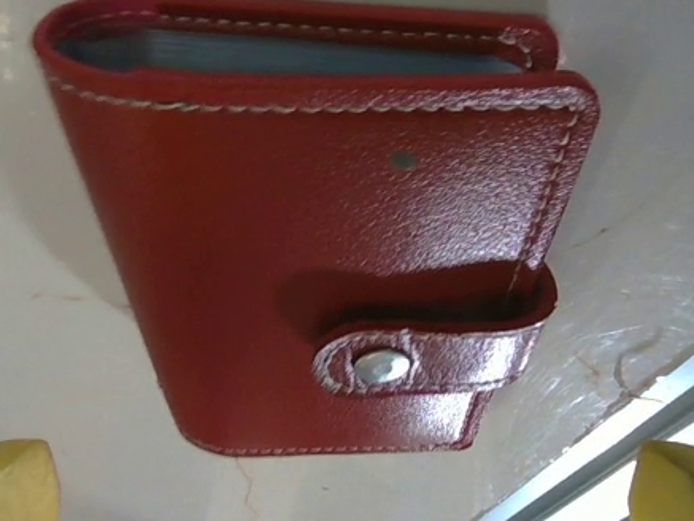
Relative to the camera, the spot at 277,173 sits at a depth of 85 mm.
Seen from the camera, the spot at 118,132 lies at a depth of 81 mm.
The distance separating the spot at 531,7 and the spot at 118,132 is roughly 58 mm.
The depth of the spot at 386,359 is 110 mm.
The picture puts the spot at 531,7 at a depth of 85 mm.
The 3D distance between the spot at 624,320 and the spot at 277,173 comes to 84 mm.
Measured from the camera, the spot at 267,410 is 131 mm away.
